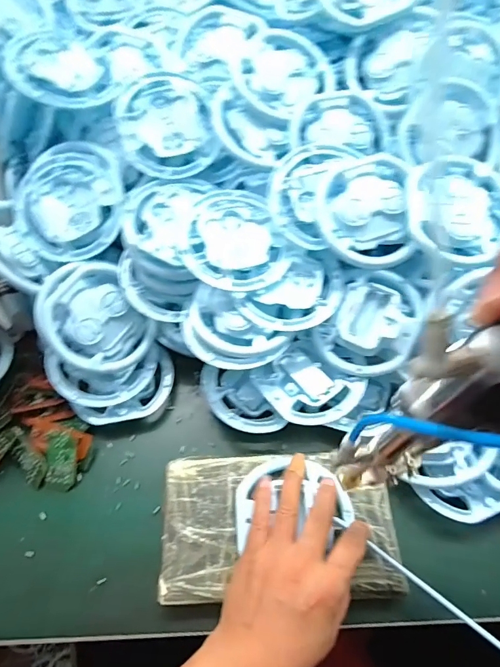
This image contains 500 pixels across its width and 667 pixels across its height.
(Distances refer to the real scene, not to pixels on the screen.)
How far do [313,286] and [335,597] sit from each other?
0.25 meters

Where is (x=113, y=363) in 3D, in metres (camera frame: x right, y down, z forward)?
(-0.135, 0.030, 0.417)

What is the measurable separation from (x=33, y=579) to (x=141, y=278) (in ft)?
0.95

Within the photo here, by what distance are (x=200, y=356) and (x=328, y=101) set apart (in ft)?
0.90

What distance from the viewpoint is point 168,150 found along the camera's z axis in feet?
1.42

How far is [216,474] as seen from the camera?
38.8cm

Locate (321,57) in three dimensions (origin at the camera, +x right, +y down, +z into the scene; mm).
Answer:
(72, -277, 447)

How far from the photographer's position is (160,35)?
46.7cm

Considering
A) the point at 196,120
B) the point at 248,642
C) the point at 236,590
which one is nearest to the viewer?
the point at 248,642

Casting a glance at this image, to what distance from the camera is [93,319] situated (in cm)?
40.7

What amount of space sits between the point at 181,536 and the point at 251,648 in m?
0.12

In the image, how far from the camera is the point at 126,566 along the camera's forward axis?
1.213ft

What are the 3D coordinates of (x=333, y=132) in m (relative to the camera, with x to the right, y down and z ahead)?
(0.081, -0.192, 0.419)

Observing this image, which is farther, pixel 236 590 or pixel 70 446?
pixel 70 446

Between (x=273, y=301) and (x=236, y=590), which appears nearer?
(x=236, y=590)

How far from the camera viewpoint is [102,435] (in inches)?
16.88

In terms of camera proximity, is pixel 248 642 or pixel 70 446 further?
pixel 70 446

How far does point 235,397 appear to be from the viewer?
42.0 cm

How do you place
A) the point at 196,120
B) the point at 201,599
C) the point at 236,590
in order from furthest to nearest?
the point at 196,120, the point at 201,599, the point at 236,590

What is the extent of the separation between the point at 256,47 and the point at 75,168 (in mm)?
217

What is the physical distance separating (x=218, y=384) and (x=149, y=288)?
116mm

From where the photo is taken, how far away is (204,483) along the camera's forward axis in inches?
15.13

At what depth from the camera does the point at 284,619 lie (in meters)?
0.28
